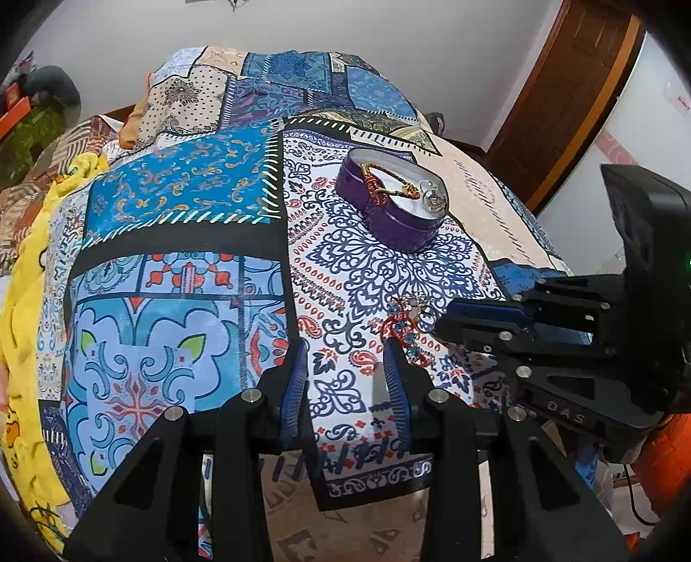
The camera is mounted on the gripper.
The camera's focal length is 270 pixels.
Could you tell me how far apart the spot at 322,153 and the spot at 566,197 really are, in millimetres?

1218 millimetres

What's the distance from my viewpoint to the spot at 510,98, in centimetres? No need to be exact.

145 centimetres

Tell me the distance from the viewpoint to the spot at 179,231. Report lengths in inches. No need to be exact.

6 inches

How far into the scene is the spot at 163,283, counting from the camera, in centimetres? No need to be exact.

13 centimetres

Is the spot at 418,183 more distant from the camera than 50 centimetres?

no

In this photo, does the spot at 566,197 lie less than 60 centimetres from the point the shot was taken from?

no

